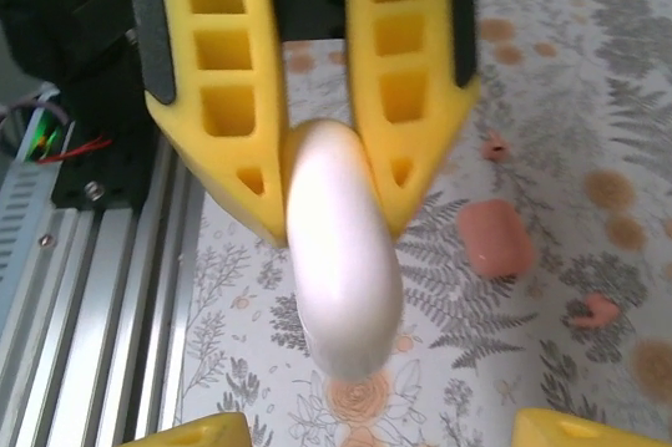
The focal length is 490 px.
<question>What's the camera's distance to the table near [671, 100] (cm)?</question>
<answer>Along the camera's viewing axis, the table is 44.0 centimetres out.</answer>
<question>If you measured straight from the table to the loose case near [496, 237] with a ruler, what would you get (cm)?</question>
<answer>As the crow flies, the table to the loose case is 24.7 centimetres.</answer>
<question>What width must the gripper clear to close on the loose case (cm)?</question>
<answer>The real-world width of the loose case is close to 4.8 centimetres.</answer>
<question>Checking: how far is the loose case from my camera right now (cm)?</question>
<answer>The estimated depth of the loose case from the camera is 33.9 centimetres.</answer>
